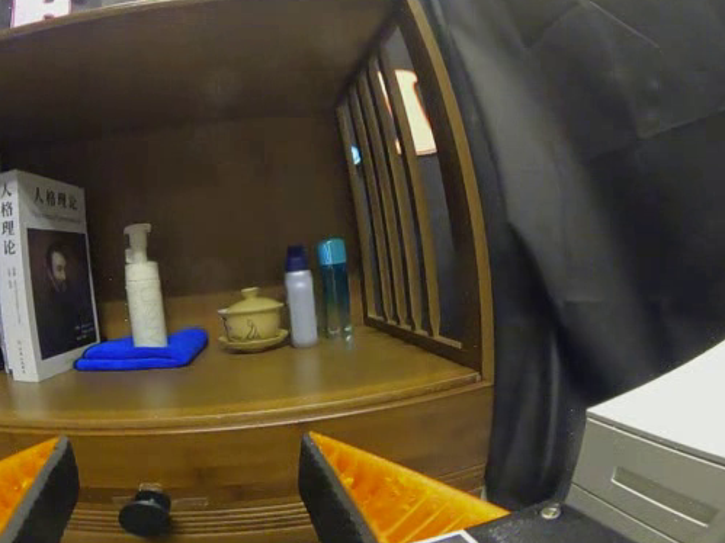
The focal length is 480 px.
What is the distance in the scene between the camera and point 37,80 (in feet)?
1.256

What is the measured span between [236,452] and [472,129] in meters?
1.390

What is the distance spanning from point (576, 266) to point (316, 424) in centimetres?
103.0

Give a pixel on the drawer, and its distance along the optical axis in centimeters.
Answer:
(186, 484), 31.3 centimeters

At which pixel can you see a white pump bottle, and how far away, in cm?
(143,289), 54.0 cm

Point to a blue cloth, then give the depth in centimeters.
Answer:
(135, 357), 48.7 centimeters

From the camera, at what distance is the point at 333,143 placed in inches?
28.44

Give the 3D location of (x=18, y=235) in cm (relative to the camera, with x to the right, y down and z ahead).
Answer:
(-35.8, -4.1, 40.5)

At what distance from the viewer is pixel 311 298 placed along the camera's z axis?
0.575 m

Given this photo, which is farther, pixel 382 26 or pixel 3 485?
pixel 382 26

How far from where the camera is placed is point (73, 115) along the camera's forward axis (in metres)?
0.504

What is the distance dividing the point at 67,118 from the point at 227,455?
20.63 inches

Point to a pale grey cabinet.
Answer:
(709,440)

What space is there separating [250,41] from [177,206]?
326 mm

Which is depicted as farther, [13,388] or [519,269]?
[519,269]

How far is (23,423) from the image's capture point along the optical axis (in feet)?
0.950

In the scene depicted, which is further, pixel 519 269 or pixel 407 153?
pixel 519 269

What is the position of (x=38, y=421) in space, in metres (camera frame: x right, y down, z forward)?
(-0.242, 0.146, 0.296)

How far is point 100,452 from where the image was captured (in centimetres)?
29.6

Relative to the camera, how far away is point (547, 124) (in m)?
1.218

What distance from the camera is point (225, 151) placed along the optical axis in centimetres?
67.8

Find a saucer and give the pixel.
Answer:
(256, 344)
